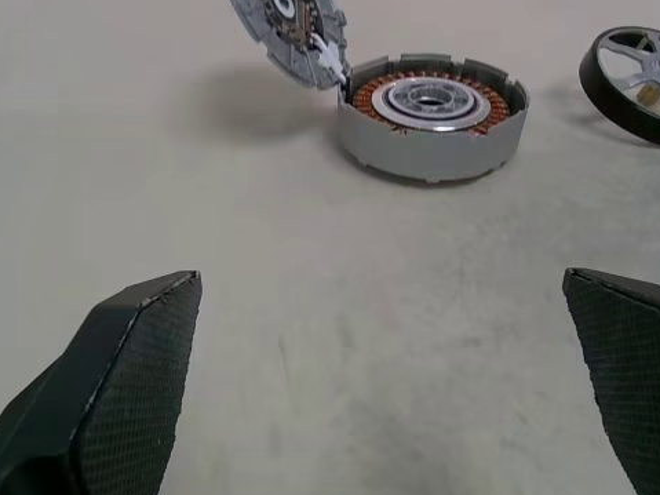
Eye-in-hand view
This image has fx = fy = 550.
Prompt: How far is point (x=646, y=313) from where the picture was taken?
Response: 7.8 cm

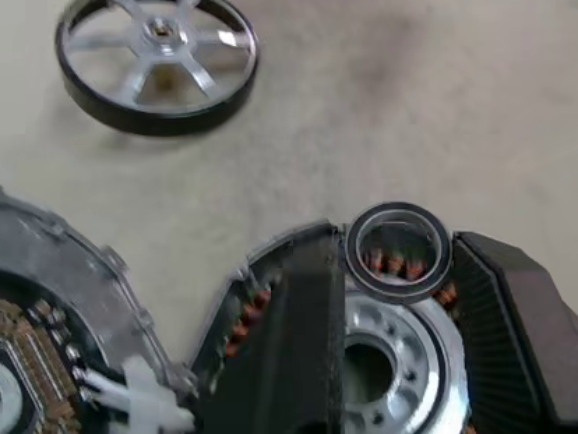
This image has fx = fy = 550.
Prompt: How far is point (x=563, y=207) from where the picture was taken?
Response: 18.2 cm

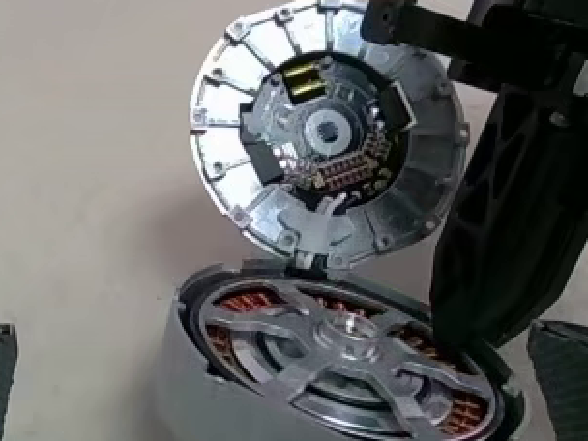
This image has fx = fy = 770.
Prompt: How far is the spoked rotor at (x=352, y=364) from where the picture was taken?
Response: 18.5 cm

